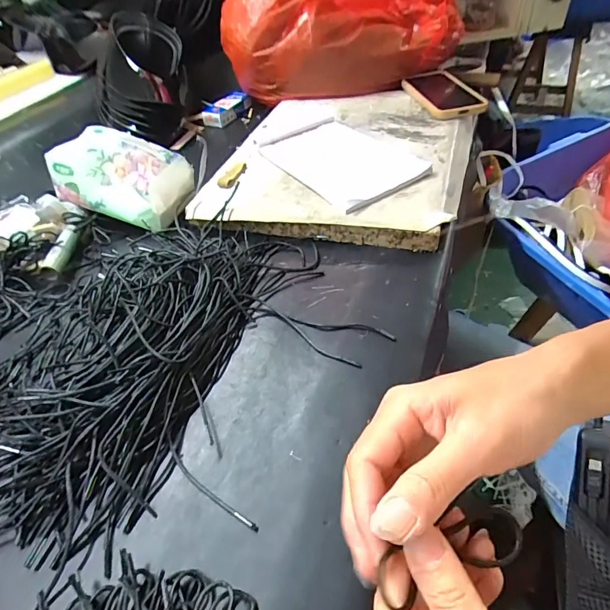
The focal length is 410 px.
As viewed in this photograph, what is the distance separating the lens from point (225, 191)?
51.1cm

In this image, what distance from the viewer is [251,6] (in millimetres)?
675

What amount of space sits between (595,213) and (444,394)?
63.5 cm

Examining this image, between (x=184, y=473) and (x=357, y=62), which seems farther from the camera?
(x=357, y=62)

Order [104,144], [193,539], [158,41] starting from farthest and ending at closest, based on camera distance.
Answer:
1. [158,41]
2. [104,144]
3. [193,539]

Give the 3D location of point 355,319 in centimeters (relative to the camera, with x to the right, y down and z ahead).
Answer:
(4.6, 1.3, 37.2)

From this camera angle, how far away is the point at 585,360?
8.17 inches

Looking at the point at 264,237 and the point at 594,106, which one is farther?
the point at 594,106

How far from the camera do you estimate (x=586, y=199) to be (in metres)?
0.709

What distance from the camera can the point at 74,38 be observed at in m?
0.853

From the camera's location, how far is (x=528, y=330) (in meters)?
1.011

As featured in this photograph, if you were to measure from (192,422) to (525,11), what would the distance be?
990 millimetres

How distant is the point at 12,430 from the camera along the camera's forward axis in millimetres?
295

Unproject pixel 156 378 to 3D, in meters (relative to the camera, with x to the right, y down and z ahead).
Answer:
(-0.115, 0.057, 0.316)

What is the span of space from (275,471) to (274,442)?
2.2 centimetres

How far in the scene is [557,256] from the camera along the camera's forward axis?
1.794 ft

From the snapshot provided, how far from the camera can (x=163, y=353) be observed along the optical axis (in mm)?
324

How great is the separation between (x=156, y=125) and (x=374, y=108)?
35.7 cm

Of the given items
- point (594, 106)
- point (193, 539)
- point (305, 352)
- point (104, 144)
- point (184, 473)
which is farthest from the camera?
point (594, 106)

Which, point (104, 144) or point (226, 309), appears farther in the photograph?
point (104, 144)

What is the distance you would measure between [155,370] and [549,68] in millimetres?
2741

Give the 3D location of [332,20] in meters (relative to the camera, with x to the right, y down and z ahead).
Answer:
(0.042, -0.440, 0.637)
